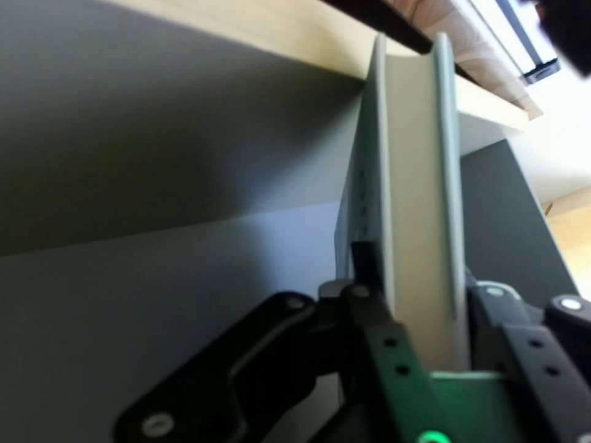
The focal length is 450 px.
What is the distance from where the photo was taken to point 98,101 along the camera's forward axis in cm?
11.9

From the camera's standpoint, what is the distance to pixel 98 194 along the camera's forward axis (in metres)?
0.188

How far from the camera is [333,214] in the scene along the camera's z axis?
0.472 metres

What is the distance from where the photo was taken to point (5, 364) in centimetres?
21.0

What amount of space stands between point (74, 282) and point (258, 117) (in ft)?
0.483

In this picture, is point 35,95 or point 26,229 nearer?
point 35,95

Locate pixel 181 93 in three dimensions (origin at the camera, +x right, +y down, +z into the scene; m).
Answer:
(-0.032, -0.036, 0.129)

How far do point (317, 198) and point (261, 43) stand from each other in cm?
29.6

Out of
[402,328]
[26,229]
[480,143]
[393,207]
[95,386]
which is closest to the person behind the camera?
[402,328]

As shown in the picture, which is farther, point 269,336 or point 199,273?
point 199,273

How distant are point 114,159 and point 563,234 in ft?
5.923

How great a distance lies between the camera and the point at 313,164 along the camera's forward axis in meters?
0.277

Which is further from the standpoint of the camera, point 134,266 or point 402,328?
point 134,266

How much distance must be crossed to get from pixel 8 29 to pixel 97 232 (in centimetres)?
17.4

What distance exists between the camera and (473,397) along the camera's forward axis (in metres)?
0.088

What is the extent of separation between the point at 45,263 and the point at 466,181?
0.475 m

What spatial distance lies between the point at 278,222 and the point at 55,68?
0.301 metres

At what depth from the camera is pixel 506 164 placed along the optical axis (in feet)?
1.728

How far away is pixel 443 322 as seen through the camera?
0.127m

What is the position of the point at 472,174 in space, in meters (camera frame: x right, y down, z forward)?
(0.220, -0.059, 0.552)

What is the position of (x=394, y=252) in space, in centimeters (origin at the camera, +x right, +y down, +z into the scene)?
(2.9, 0.9, 13.1)

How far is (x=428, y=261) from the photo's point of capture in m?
0.131

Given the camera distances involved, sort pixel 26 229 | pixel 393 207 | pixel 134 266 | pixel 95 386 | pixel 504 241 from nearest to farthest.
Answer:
pixel 393 207, pixel 26 229, pixel 95 386, pixel 134 266, pixel 504 241
